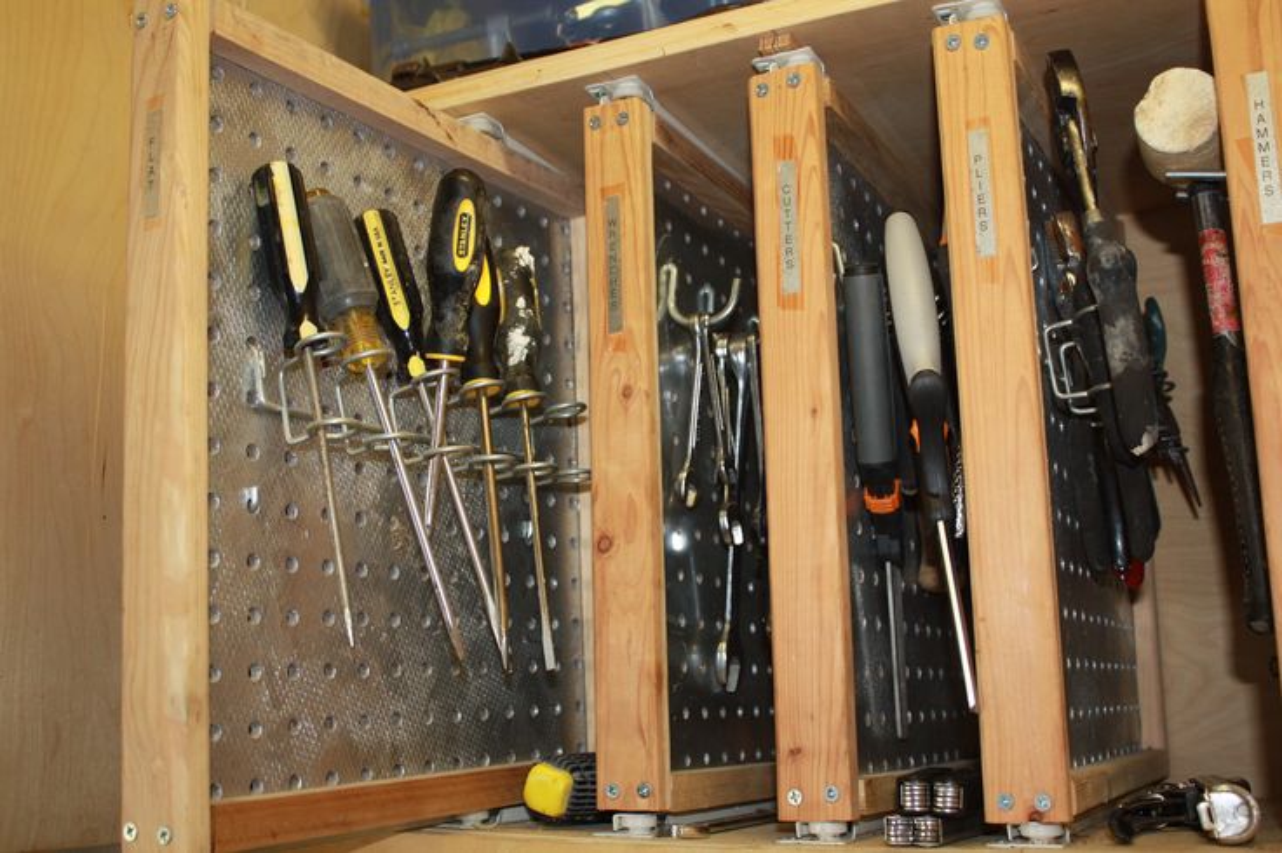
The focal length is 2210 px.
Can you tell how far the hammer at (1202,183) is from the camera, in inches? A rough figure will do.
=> Close to 25in.
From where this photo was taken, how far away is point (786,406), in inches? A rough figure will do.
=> Around 25in.
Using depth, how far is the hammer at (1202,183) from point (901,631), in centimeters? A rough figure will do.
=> That's roughly 16cm.
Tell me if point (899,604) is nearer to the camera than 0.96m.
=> Yes
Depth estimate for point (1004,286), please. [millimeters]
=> Estimated at 605mm.
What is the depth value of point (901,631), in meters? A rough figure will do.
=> 0.68m.
